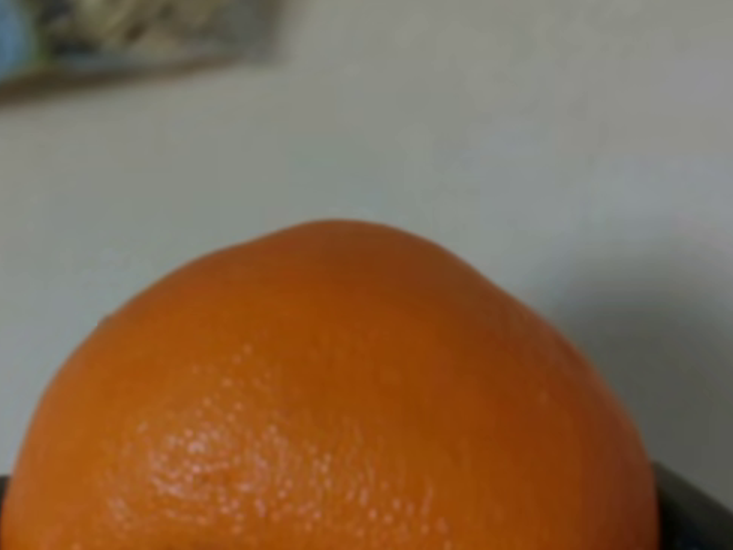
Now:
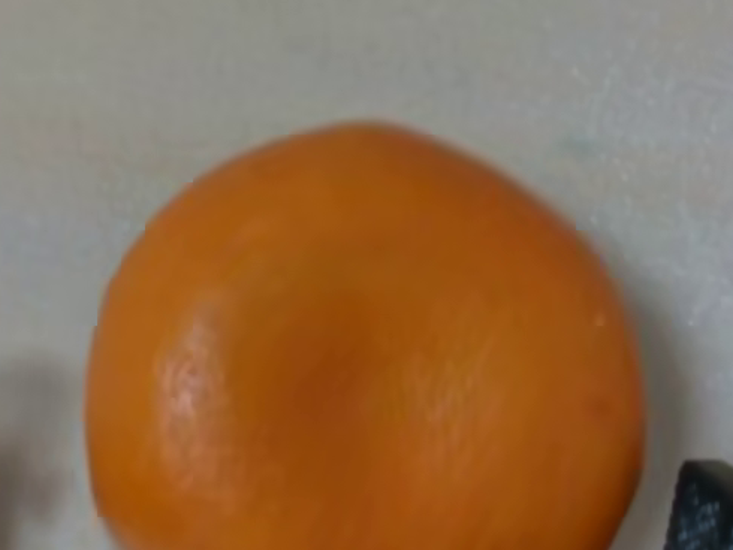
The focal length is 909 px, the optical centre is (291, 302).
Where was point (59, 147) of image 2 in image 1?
out of view
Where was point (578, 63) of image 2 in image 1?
out of view
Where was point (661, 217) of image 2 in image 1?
out of view
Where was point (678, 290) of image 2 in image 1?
out of view
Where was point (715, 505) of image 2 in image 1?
on the gripper
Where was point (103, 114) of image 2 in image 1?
out of view
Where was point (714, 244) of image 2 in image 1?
out of view
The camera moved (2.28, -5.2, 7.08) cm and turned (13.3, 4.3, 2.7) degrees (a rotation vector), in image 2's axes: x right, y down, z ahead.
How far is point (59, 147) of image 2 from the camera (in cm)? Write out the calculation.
In image 1: out of view, so can't triangulate
Depth by eye ≈ 16.5 cm
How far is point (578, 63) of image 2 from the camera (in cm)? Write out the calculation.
In image 1: out of view, so can't triangulate
Depth by eye ≈ 16.9 cm
